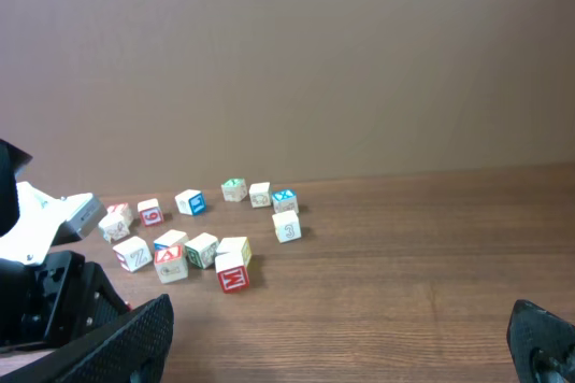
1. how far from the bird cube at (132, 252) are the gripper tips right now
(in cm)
42.9cm
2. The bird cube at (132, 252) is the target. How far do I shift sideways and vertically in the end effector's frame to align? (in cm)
left 26.2cm / down 18.1cm
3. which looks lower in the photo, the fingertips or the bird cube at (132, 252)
the fingertips
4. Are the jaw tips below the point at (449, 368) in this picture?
no
